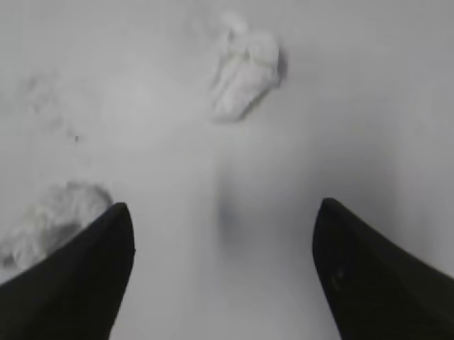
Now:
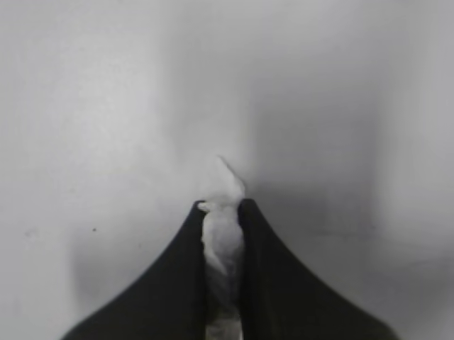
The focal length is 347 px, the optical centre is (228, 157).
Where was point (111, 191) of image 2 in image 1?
[160, 19]
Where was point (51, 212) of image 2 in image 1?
[127, 31]
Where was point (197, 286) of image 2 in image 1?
on the gripper
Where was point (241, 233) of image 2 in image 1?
on the gripper
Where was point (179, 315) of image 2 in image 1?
on the gripper
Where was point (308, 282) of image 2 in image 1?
on the gripper
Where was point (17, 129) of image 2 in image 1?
out of view
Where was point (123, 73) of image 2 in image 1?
out of view
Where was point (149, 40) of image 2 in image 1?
out of view
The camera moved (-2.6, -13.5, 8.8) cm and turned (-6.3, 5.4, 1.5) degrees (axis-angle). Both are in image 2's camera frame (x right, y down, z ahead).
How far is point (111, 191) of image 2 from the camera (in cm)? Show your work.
In image 1: (160, 19)
Lens distortion: small
Without the rotation = (160, 19) rotated by (6.3, -5.4, -1.5) degrees = (116, -29)
Disparity in y = -29 − 191 = -220 px
Pixels from centre = -29 − 157 = -186 px
Depth = (focal length × move down − pixels from centre × move ahead) ÷ disparity = (347 × (-13.5) − (-186) × 8.8) ÷ (-220) = (-4684.5 − (-1636.8)) ÷ (-220) = -3047.7 ÷ (-220) = 13.9 cm
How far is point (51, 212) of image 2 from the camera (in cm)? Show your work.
In image 1: (127, 31)
Lens distortion: small
Without the rotation = (127, 31) rotated by (6.3, -5.4, -1.5) degrees = (80, -16)
Disparity in y = -16 − 212 = -228 px
Pixels from centre = -16 − 157 = -173 px
Depth = (focal length × move down − pixels from centre × move ahead) ÷ disparity = (347 × (-13.5) − (-173) × 8.8) ÷ (-228) = (-4684.5 − (-1522.4)) ÷ (-228) = -3162.1 ÷ (-228) = 13.9 cm
